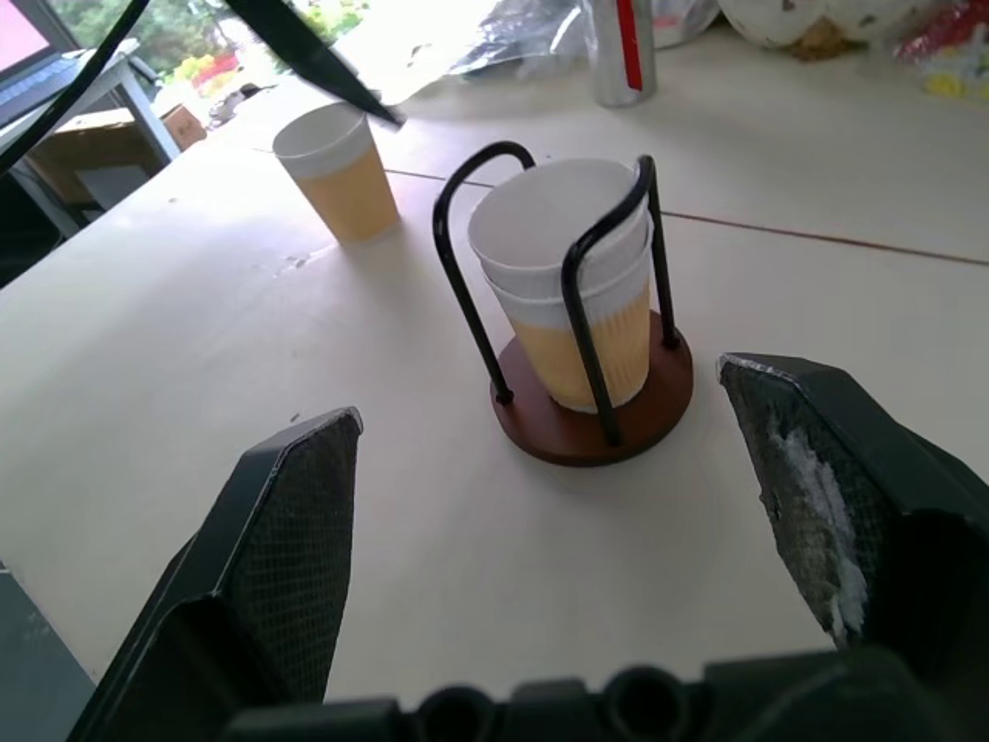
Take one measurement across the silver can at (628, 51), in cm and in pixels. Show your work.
Physical size ≈ 5.0 cm
Edge pixels: (591, 55), (656, 49)
Size in the image = √((656 - 591)² + (55 - 49)²) = 65 px
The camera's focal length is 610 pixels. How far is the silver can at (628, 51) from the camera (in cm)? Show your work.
Depth = focal length × physical size / size in the image = 610 × 5.0 / 65 = 46.9 cm
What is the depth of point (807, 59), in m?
0.45
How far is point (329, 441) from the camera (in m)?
0.09
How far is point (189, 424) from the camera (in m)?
0.38
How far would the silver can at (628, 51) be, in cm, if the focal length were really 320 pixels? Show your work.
Depth = focal length × physical size / size in the image = 320 × 5.0 / 65 = 24.6 cm
